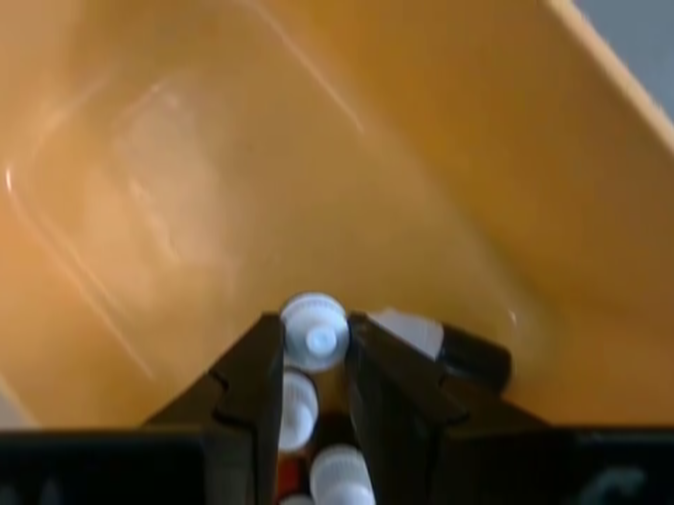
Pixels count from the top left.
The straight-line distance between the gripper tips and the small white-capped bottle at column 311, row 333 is 0.6 cm.
